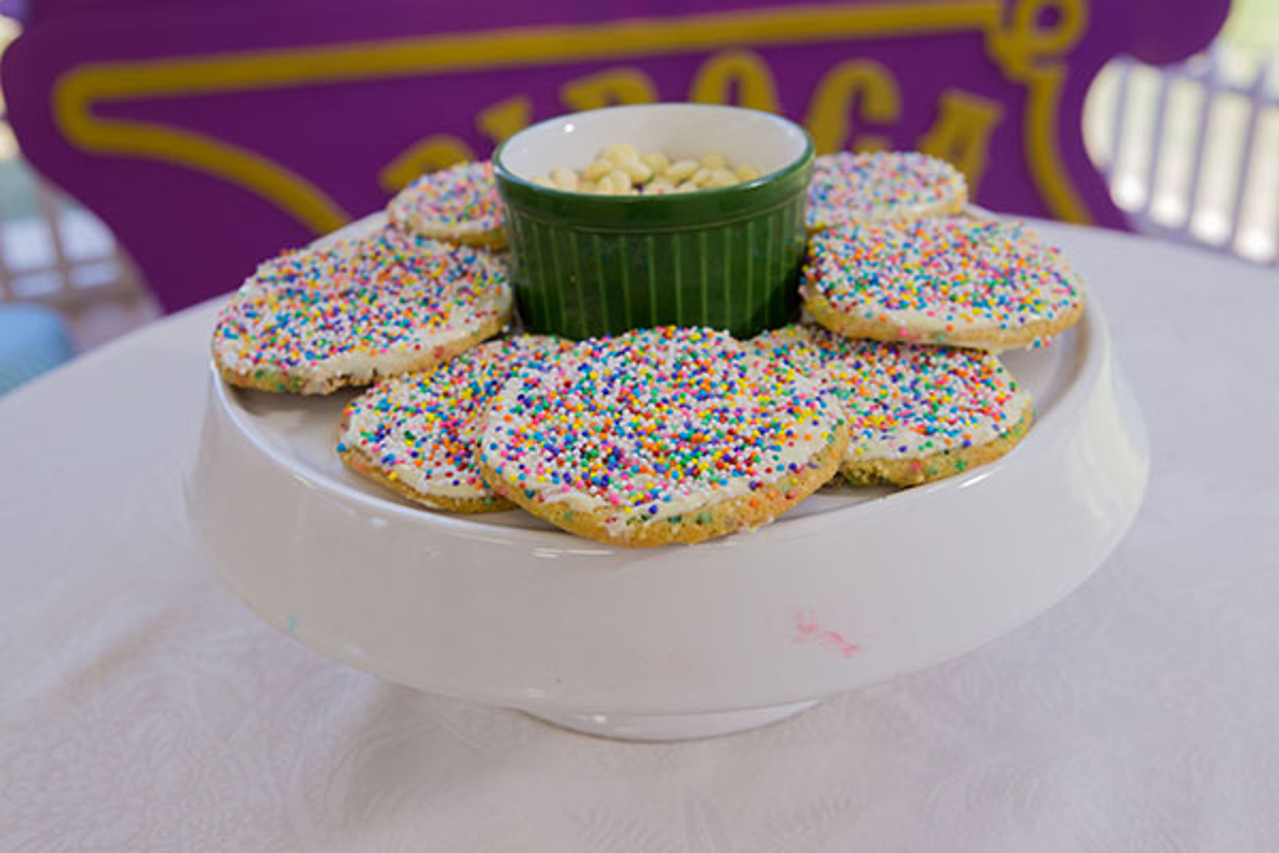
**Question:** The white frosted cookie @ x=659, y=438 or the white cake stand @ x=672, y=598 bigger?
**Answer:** The white cake stand

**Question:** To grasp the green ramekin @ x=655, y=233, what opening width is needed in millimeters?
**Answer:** 82mm

